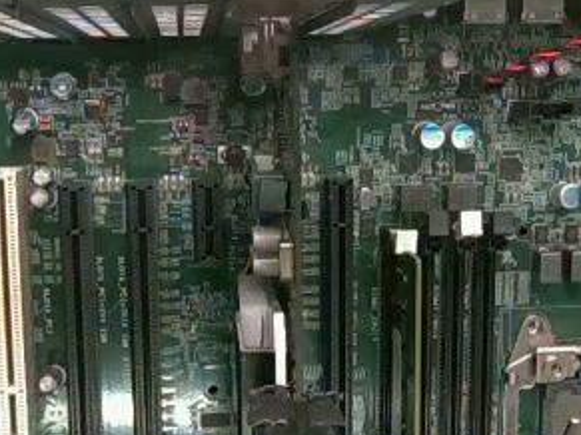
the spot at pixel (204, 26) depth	8 inches
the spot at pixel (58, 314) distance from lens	10 inches
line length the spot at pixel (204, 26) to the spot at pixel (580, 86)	5 inches
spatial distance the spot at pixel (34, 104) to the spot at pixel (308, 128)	3 inches
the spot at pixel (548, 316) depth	11 inches
